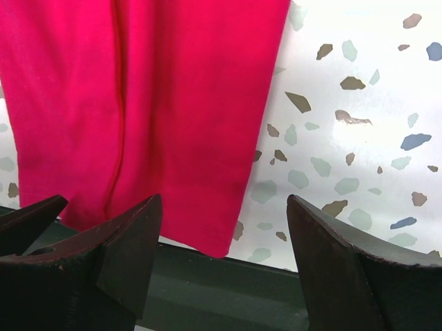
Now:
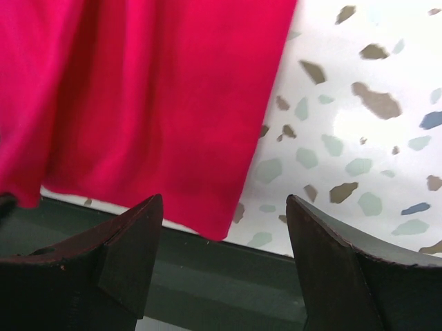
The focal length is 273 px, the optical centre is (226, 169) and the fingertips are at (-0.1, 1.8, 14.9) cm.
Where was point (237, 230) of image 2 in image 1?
[237, 247]
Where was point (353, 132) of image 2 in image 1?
[339, 155]
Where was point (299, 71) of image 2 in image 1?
[286, 101]
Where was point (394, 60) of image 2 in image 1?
[371, 90]
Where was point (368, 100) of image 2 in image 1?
[351, 125]
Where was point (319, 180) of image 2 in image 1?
[311, 199]
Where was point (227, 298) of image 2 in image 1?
[232, 311]
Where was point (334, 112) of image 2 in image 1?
[320, 137]
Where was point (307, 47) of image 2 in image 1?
[292, 80]
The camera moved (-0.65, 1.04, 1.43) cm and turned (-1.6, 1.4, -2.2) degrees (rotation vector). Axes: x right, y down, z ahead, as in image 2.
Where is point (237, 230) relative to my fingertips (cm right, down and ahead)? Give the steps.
Match in image 1: (237, 247)
Lens distortion: small, but the point shifts too little to triangulate reliably
Estimated depth ≈ 20.8 cm
Right of the camera = (x − centre x) × depth / focal length = (237 − 226) × 20.8 / 273 = 0.8 cm
Down from the camera = (y − centre y) × depth / focal length = (230 − 169) × 20.8 / 273 = 4.6 cm
From the fingertips = (right, down, depth) − fingertips = (0.8, 4.6, 20.8) − (-0.1, 1.8, 14.9) = (0.9, 2.8, 5.9) cm
Between the fingers? no
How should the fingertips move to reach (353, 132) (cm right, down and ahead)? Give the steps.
Match in image 1: (339, 155)
Lens distortion: small
Corrected for the turn = (339, 155) rotated by (1.6, -1.4, 2.2) degrees = (332, 152)
Shift in x = 332 − 353 = -21 px
Pixels from centre = 332 − 226 = 106 px
Depth = (focal length × move right − pixels from centre × move ahead) / shift = (273 × (-0.65) − 106 × 1.43) / (-21) = (-177.45 − 151.58) / (-21) = -329.03 / (-21) = 15.7 cm
Right of the camera = (x − centre x) × depth / focal length = (353 − 226) × 15.7 / 273 = 7.3 cm
Down from the camera = (y − centre y) × depth / focal length = (132 − 169) × 15.7 / 273 = -2.1 cm
From the fingertips = (right, down, depth) − fingertips = (7.3, -2.1, 15.7) − (-0.1, 1.8, 14.9) = (7.4, -3.9, 0.8) cm
Between the fingers? no
